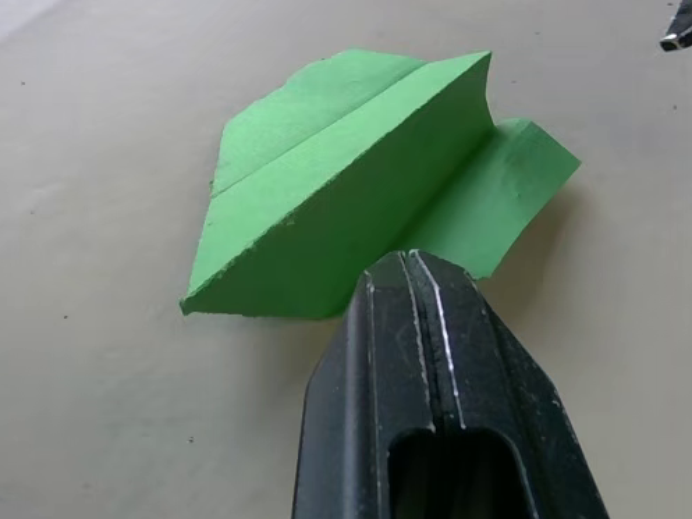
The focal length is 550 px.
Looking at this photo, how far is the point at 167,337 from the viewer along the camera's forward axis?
155 millimetres

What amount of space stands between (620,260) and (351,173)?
0.106m

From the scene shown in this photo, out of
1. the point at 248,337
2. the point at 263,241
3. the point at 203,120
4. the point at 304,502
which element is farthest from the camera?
the point at 203,120

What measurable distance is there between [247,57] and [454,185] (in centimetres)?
11.2

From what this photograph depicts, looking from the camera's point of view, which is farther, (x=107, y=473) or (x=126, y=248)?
(x=126, y=248)

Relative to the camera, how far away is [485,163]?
0.175 m

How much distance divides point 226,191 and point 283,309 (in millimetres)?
41

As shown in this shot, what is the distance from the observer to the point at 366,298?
0.075m

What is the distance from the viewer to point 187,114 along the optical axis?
204 millimetres

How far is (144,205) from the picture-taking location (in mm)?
180

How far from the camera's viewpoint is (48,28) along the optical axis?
229mm

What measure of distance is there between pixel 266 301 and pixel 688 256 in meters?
0.152

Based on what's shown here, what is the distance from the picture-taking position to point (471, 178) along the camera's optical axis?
0.171 m

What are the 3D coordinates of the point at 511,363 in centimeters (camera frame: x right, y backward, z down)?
(2.0, -6.7, 1.3)

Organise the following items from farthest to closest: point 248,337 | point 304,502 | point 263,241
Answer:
point 248,337 → point 263,241 → point 304,502

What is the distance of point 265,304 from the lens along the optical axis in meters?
0.129

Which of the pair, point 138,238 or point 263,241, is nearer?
point 263,241

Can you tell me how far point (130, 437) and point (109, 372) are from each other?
0.063 feet

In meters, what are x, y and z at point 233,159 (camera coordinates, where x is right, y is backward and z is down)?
(-0.035, -0.171, -0.031)

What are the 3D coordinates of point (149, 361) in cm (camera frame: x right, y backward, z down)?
(-5.3, -15.0, 2.7)

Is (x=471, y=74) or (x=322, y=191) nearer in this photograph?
(x=322, y=191)

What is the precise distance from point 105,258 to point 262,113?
0.073 metres

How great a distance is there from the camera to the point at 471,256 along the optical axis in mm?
157
